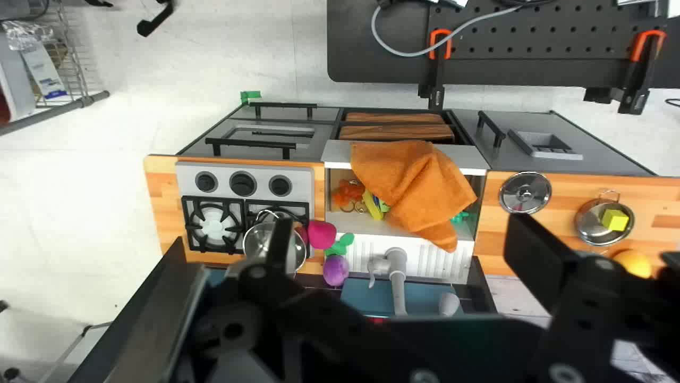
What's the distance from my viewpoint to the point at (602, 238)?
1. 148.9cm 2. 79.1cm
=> 2
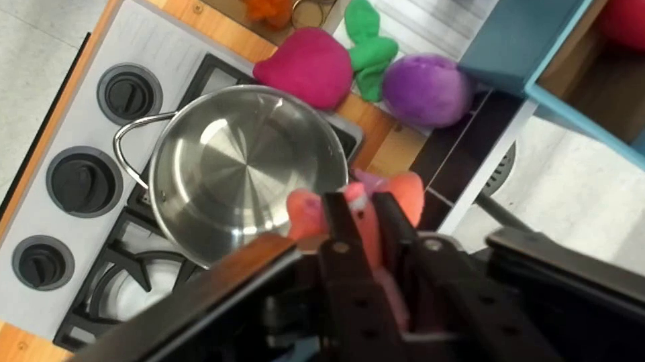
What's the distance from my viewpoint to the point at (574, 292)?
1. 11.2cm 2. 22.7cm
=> 1
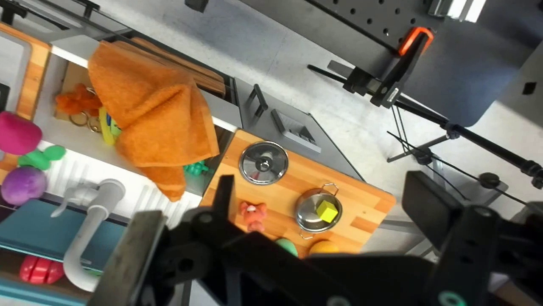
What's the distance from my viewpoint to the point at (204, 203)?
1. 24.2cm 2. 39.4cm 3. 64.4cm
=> 3
